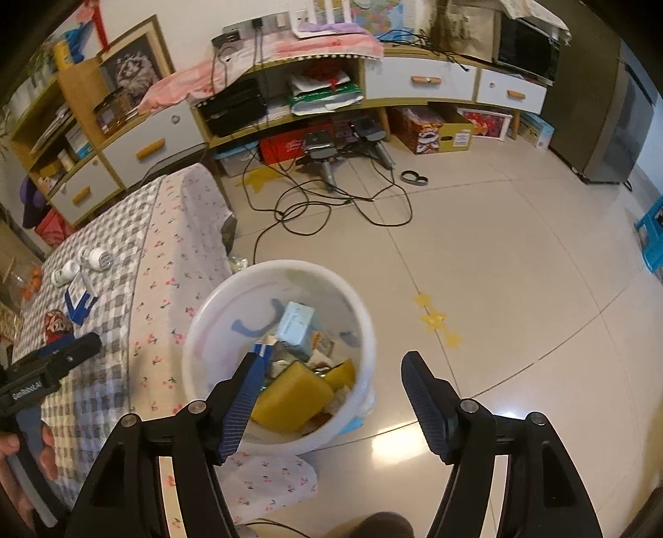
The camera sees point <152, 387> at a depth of 19.6 cm.
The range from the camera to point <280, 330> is 28.4 cm.
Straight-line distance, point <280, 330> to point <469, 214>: 66.0 cm.
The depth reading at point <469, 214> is 66.1 cm.
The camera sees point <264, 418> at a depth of 25.3 cm.
